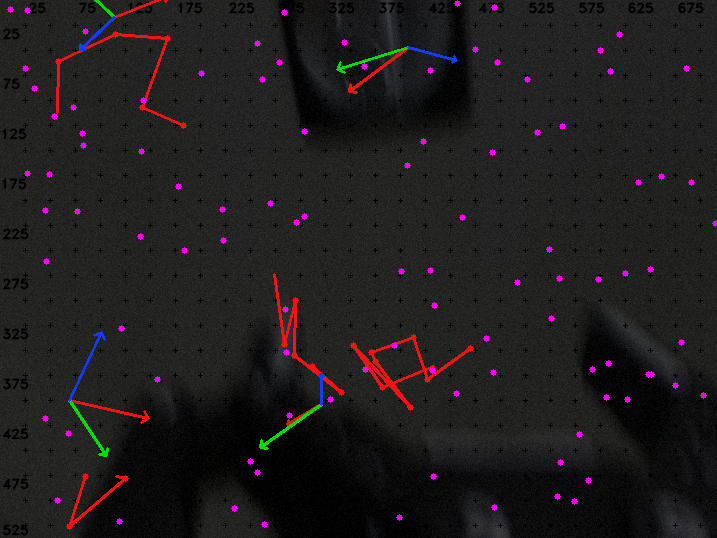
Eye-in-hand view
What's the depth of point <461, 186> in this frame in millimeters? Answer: The camera is 275 millimetres from point <461, 186>.
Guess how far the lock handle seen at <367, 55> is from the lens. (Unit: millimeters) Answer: Around 256 millimetres.
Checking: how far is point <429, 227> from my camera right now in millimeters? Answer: Somewhere near 291 millimetres.
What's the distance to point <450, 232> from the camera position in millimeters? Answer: 288 millimetres from the camera.
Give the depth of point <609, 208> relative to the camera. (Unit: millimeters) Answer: Depth: 254 millimetres.
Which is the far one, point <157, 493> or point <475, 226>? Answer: Point <475, 226> is further away.
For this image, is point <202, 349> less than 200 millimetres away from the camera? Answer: No
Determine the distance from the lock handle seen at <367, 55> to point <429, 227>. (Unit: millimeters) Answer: approx 97 millimetres
